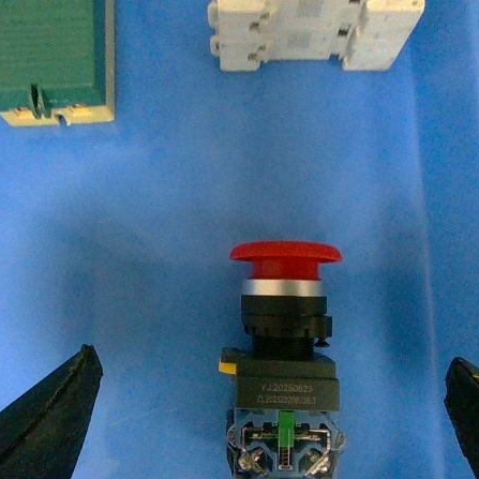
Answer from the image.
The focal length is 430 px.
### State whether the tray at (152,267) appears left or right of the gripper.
left

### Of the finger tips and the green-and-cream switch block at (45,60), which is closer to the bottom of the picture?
The finger tips

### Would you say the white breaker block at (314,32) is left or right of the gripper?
right

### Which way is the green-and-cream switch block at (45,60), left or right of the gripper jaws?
left

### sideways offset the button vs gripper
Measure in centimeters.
0.8 right

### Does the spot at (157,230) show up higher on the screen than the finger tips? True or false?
True

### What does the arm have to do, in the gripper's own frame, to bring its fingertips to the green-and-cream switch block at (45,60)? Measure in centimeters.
7.4 left; 5.6 up; 9.1 forward

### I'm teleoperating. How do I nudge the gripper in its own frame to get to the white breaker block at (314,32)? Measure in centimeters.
2.4 right; 6.5 up; 10.7 forward

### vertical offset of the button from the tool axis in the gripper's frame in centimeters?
2.4 down

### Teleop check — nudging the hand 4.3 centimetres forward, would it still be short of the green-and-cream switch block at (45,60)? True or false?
True

